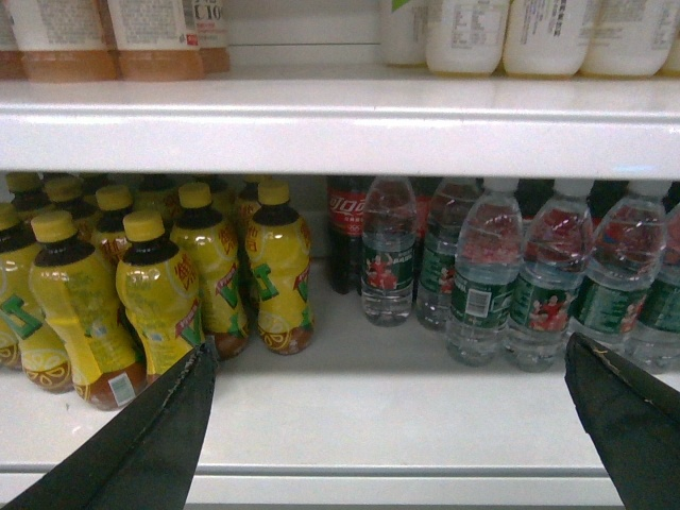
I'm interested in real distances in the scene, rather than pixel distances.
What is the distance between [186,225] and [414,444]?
0.983ft

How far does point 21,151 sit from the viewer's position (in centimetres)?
22.3

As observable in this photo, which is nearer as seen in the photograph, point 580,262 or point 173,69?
point 173,69

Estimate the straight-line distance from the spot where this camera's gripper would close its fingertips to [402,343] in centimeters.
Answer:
42.6

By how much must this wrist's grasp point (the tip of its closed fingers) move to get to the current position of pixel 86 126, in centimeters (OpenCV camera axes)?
(-14.5, -9.5, 11.9)

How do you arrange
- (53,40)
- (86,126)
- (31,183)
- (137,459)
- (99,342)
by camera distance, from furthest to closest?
(31,183)
(99,342)
(53,40)
(86,126)
(137,459)

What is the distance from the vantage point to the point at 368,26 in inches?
19.30

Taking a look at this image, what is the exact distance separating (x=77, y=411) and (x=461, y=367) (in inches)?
15.97

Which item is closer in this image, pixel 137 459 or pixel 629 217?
pixel 137 459

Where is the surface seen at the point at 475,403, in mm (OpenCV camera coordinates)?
(129, 141, 438)

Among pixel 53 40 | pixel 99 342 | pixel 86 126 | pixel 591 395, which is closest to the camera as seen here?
pixel 591 395

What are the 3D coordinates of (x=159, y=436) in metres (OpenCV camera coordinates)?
(-0.033, 0.030, 0.074)

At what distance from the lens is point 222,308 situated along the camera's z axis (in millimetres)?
453

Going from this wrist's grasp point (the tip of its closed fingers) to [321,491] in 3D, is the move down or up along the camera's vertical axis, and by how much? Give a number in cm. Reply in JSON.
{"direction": "down", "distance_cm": 17.7}

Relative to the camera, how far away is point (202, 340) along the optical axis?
41.6 centimetres

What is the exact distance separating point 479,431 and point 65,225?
16.24 inches

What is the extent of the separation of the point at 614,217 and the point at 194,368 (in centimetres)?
42.6

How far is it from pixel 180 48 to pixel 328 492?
389 mm

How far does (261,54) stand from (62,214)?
0.29m

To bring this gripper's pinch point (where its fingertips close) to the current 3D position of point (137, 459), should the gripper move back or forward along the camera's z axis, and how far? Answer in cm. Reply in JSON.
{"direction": "back", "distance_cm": 3.2}

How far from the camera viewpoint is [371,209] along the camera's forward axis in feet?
1.55

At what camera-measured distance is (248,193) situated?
18.47 inches

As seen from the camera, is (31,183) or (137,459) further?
(31,183)

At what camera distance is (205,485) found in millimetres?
372

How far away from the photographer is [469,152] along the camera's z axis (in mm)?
218

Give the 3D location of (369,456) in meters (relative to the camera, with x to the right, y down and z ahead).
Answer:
(0.018, 0.173, 0.387)

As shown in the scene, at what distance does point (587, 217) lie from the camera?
0.39 metres
